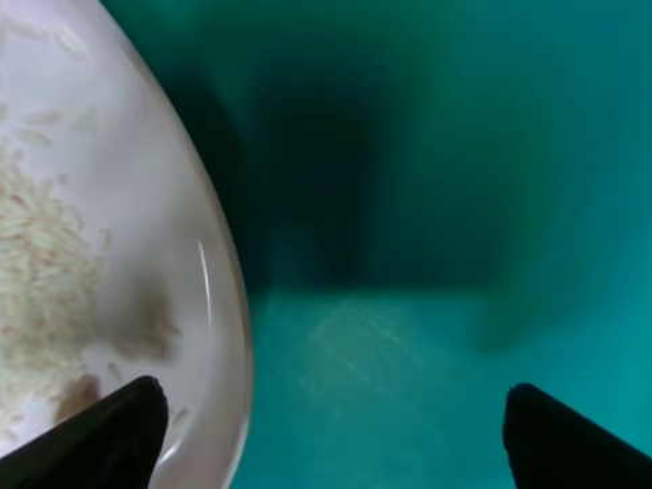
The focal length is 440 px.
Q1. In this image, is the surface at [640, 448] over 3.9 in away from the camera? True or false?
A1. true

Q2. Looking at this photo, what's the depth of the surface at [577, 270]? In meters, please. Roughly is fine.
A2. approx. 0.11 m

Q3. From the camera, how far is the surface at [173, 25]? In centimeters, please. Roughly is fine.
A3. approx. 9 cm

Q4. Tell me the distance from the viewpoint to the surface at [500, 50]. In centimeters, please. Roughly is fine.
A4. approx. 9 cm

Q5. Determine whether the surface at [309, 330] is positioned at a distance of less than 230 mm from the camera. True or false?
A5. true

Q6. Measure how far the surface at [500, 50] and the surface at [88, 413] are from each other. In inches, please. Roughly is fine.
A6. approx. 4 in

